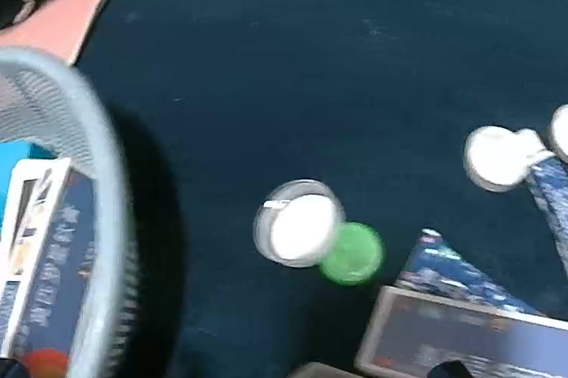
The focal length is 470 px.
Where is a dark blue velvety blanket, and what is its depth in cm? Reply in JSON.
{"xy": [382, 21], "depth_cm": 24.6}
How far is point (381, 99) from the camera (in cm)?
23.2
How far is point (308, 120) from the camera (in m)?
0.242
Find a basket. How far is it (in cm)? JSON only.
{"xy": [107, 181], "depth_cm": 18.0}
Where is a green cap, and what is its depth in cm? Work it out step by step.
Pixel: (352, 253)
Opposite edges: (338, 285), (370, 228)
Apparent size = √((370 − 338)² + (285 − 228)²) = 65 px
True size ≈ 3.0 cm
Distance from the camera = focal length × true size / apparent size = 470 × 3.0 / 65 = 21.7 cm
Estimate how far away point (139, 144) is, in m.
0.274
